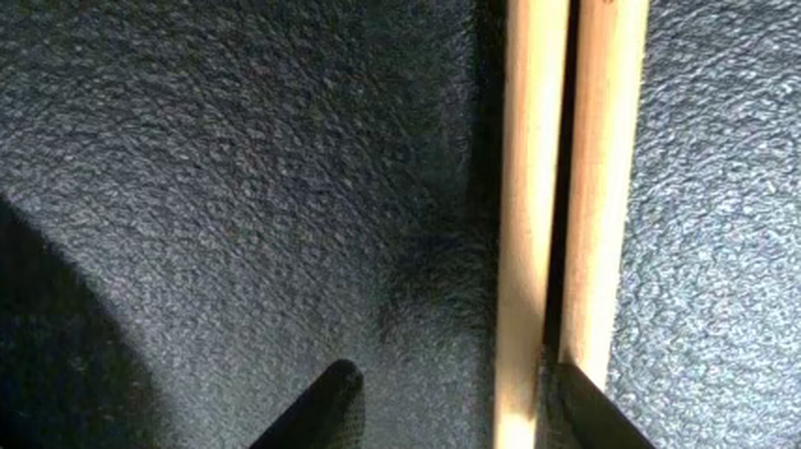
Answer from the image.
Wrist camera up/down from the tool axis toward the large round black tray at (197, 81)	Up
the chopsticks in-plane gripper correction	Right by 17 mm and up by 45 mm
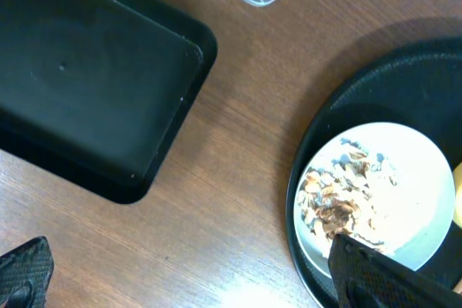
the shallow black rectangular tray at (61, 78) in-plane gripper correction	Left by 139 mm and up by 7 mm
